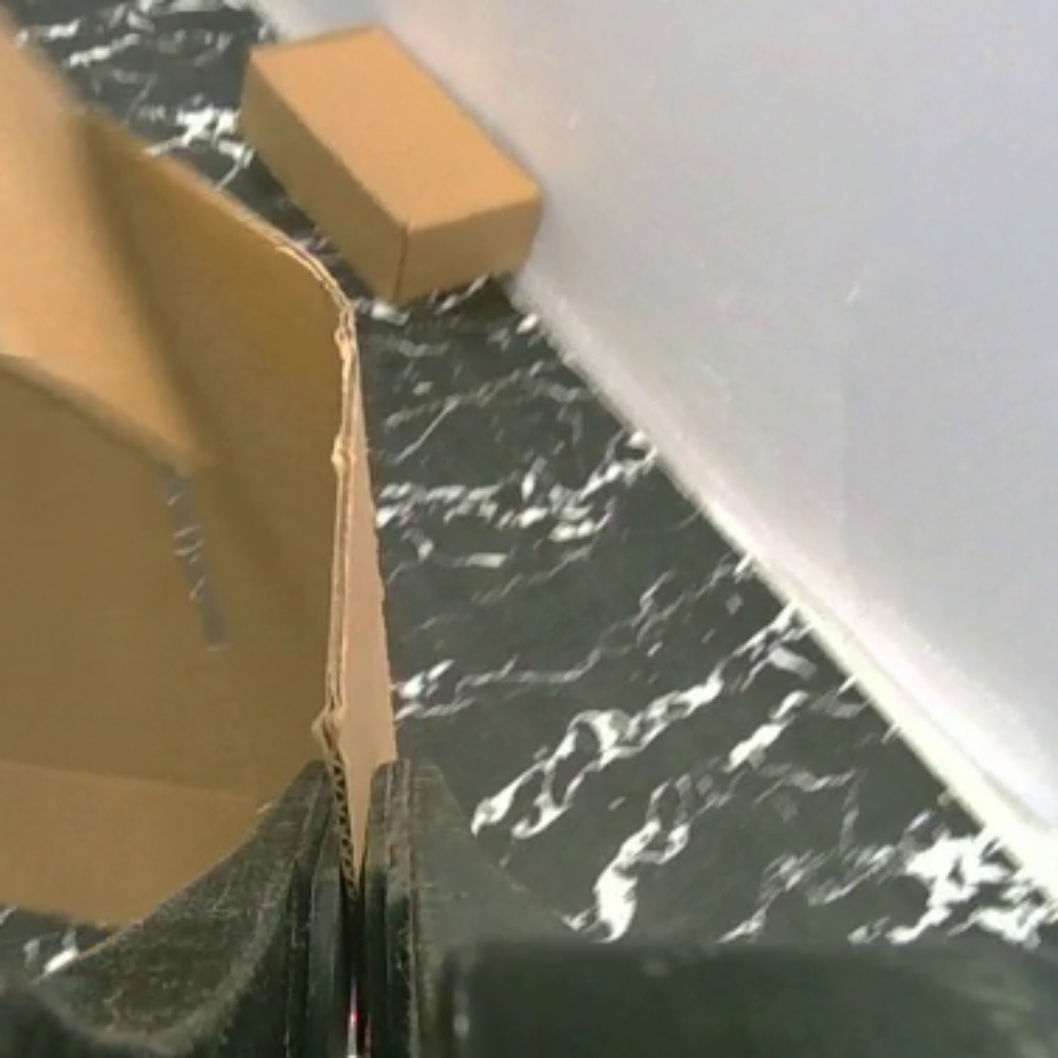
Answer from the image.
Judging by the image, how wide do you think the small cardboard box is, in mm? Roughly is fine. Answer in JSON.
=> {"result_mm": 114}
